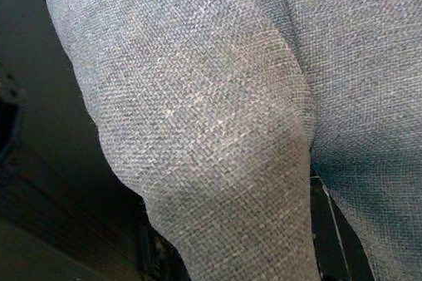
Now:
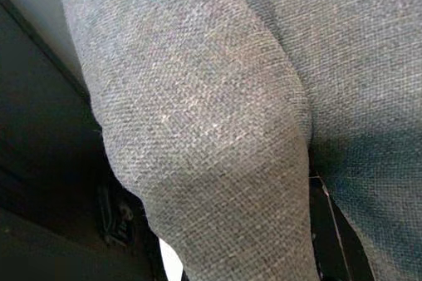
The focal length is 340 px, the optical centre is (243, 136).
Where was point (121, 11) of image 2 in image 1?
moved
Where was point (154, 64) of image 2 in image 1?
moved
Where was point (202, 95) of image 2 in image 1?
moved
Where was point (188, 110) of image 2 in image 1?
moved
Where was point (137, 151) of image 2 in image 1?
moved
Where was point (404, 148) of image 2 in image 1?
moved
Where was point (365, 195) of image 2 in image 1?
moved
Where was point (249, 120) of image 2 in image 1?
moved
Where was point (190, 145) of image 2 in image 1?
moved
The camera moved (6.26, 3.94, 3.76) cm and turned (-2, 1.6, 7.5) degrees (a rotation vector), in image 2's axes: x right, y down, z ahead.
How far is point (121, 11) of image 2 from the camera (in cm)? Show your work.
Same point in image 1: it moved, so can't triangulate
Depth by eye ≈ 7.6 cm
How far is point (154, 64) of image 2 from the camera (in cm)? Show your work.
Same point in image 1: it moved, so can't triangulate
Depth by eye ≈ 6.7 cm
